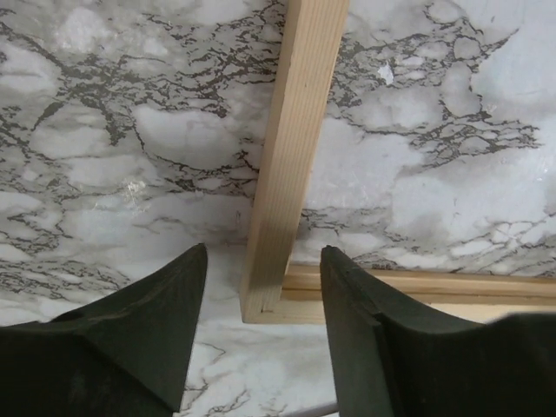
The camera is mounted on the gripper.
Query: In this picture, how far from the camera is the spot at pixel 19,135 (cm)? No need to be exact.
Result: around 12 cm
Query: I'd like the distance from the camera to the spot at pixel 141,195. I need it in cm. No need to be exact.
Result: around 14 cm
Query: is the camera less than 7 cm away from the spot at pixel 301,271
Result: no
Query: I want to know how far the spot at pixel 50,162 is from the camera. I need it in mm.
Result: around 129 mm
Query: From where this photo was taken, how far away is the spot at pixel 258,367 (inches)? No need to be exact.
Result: around 8 in
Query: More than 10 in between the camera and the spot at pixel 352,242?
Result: no
